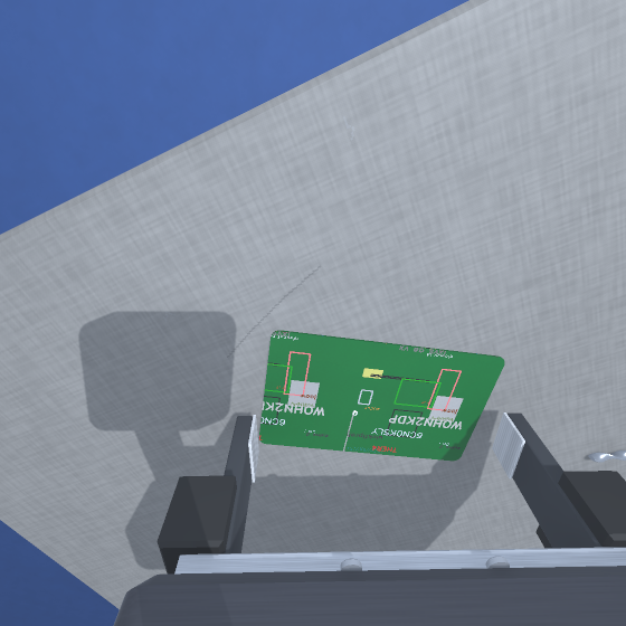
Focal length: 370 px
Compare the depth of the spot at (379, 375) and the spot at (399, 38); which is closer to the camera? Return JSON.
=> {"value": "spot at (399, 38)"}
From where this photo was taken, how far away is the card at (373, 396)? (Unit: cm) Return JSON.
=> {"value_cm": 14.2}
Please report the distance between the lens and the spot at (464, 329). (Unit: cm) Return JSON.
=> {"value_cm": 13.0}
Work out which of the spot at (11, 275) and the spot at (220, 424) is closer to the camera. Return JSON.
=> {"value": "spot at (11, 275)"}
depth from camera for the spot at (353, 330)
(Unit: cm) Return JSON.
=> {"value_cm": 13.0}
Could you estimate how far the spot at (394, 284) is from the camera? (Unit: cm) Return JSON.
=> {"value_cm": 12.2}
